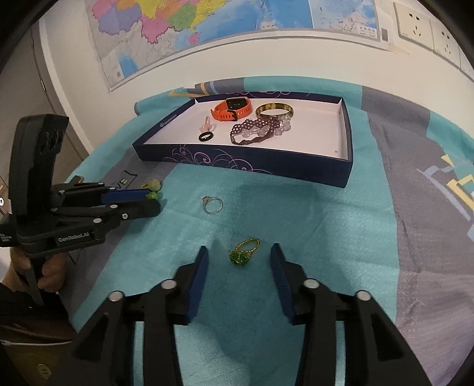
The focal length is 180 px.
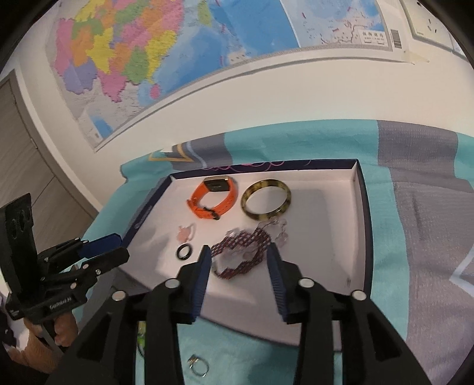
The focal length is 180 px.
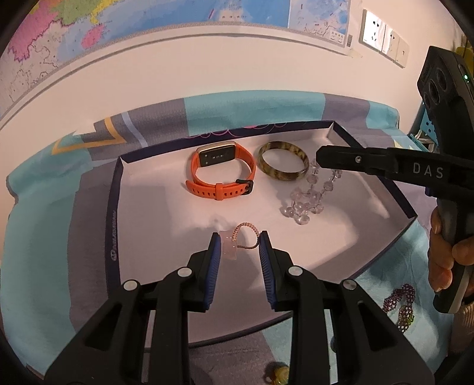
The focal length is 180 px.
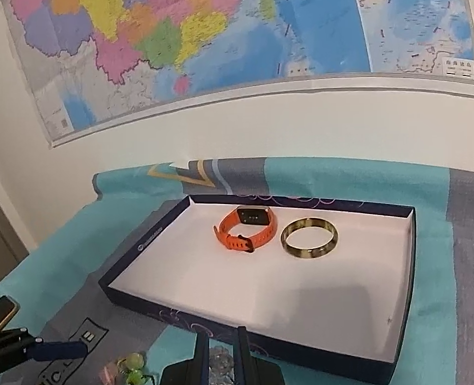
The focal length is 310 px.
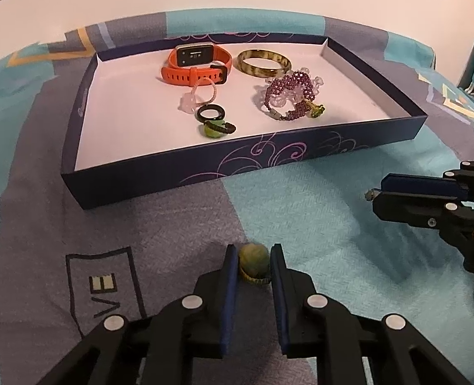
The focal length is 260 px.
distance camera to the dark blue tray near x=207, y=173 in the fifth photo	15.3 cm
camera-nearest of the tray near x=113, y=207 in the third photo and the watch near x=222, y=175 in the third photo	the tray
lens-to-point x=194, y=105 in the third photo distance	23.1 cm
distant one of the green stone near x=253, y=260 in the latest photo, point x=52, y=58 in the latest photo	point x=52, y=58 in the latest photo
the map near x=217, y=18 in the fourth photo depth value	37.5 cm
